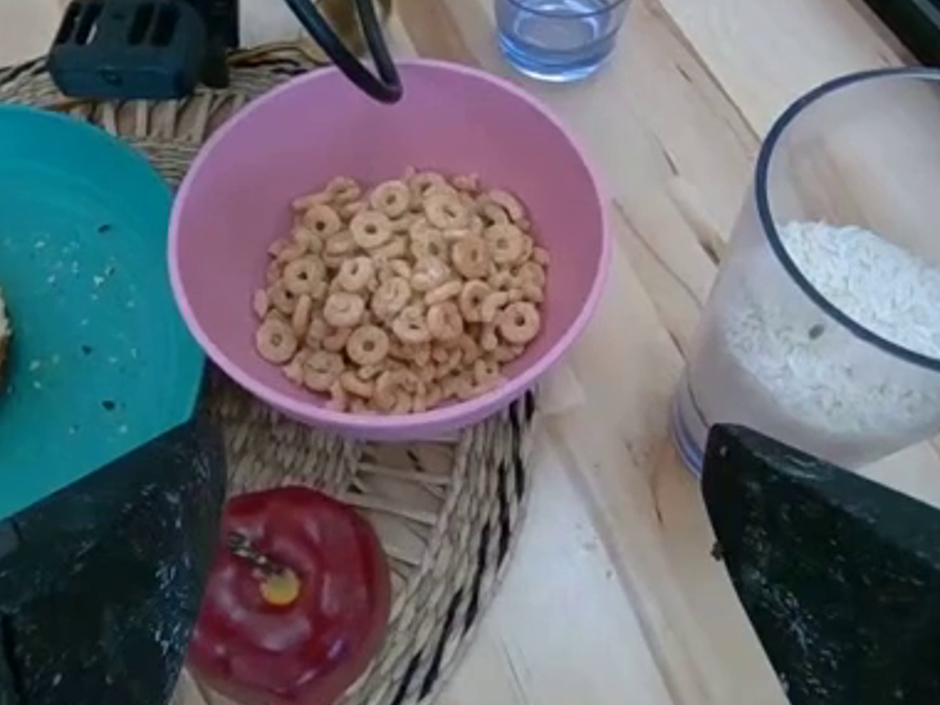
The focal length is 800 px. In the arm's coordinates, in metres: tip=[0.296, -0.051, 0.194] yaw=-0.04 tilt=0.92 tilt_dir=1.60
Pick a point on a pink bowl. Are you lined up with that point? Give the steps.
Pink bowl: at (466, 124)
Where the gripper would land if it went straight down: (477, 673)
Gap right in the picture ≈ 0.006 m
Gap up in the picture ≈ 0.208 m
Picture right, in the arm's axes = (cos(yaw), sin(yaw)) = (cos(-0.04), sin(-0.04)) = (0.999, -0.040)
Picture up, in the arm's axes = (-sin(yaw), cos(yaw)) = (0.040, 0.999)
Move = gap right × picture right + gap up × picture up = 0.006 × (0.999, -0.040) + 0.208 × (0.040, 0.999) = (0.014, 0.208) m
New position = tip + move = (0.296, -0.051) + (0.014, 0.208) = (0.310, 0.157) m
Distance to move = √(0.014² + 0.208²) = 0.208 m
Lined up (within 0.02 m)? 0.208 ≥ 0.02, so no
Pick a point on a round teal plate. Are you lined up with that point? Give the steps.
Round teal plate: at (3, 179)
Where the gripper would land if it went straight down: (477, 673)
Gap right in the picture ≈ -0.211 m
Gap up in the picture ≈ 0.209 m
Picture right, in the arm's axes = (cos(yaw), sin(yaw)) = (cos(-0.04), sin(-0.04)) = (0.999, -0.040)
Picture up, in the arm's axes = (-sin(yaw), cos(yaw)) = (0.040, 0.999)
Move = gap right × picture right + gap up × picture up = -0.211 × (0.999, -0.040) + 0.209 × (0.040, 0.999) = (-0.202, 0.217) m
New position = tip + move = (0.296, -0.051) + (-0.202, 0.217) = (0.094, 0.166) m
Distance to move = √((-0.202)² + 0.217²) = 0.296 m
Lined up (within 0.02 m)? 0.296 ≥ 0.02, so no
